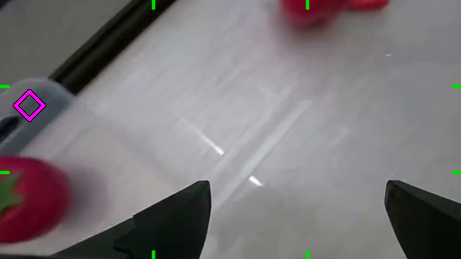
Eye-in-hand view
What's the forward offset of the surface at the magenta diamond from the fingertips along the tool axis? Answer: Depth-wise, along the approach, the surface at the magenta diamond lies in front of the fingers by 0.120 meters.
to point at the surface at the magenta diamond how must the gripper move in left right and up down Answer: The sideways and vertical offset from the gripper's axis to the surface at the magenta diamond is 0.197 meters to the left and 0.011 meters up.
